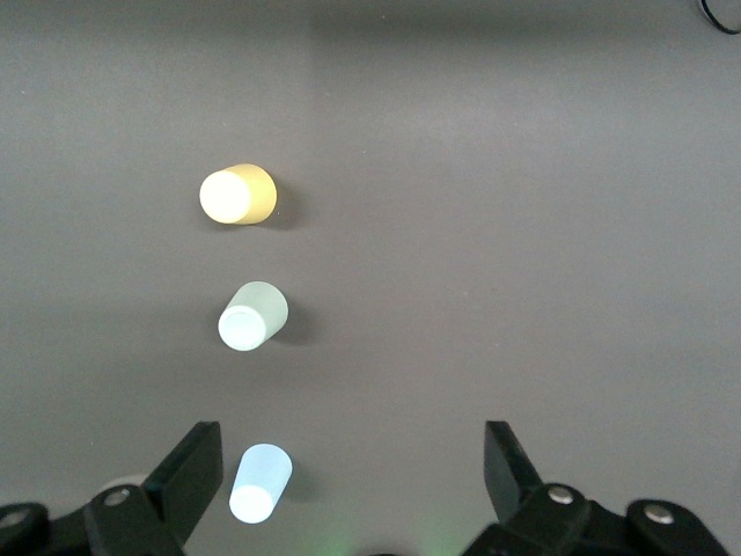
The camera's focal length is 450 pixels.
- In this image, is the light blue cup at [261, 484] narrower than 5 cm? Reply YES or NO.
- NO
